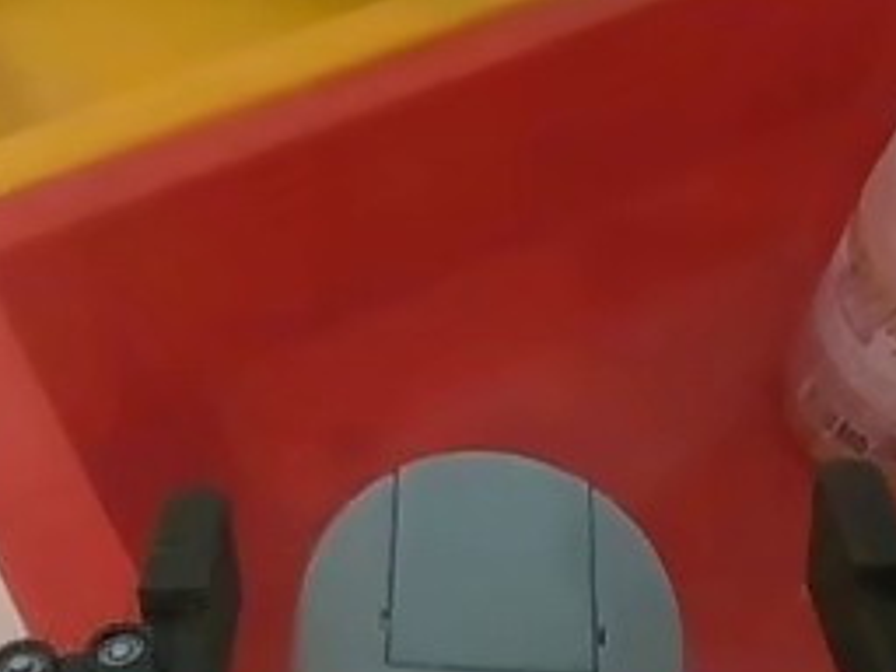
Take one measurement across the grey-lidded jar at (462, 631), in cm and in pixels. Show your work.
Physical size ≈ 4.9 cm
Opposite edges: (294, 647), (677, 611)
Size in the image = √((677 − 294)² + (647 − 611)²) = 385 px
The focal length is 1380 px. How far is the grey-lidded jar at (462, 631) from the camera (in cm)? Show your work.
Distance from the camera = focal length × physical size / size in the image = 1380 × 4.9 / 385 = 17.6 cm
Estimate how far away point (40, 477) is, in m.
0.195
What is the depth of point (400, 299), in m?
0.296
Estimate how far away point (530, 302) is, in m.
0.302
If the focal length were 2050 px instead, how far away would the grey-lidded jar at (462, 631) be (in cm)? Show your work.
Distance from the camera = focal length × physical size / size in the image = 2050 × 4.9 / 385 = 26.1 cm
